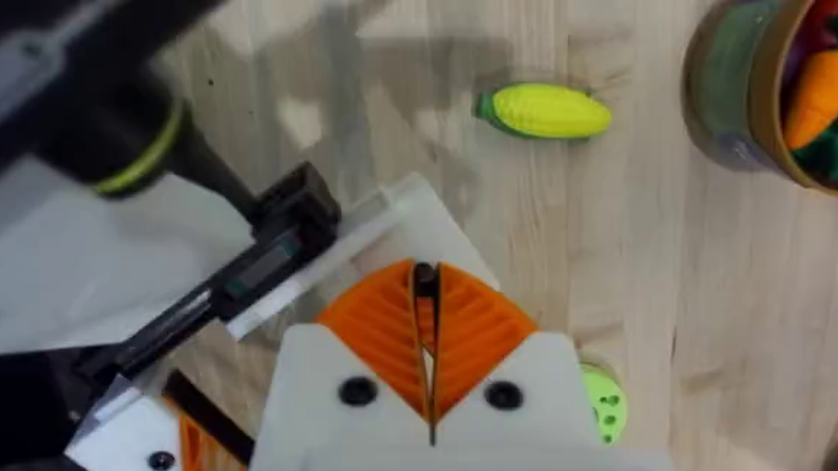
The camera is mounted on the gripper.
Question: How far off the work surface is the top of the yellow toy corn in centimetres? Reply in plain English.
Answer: It reaches 3.2 cm.

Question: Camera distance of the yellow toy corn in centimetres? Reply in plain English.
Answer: It's about 33.4 cm away.

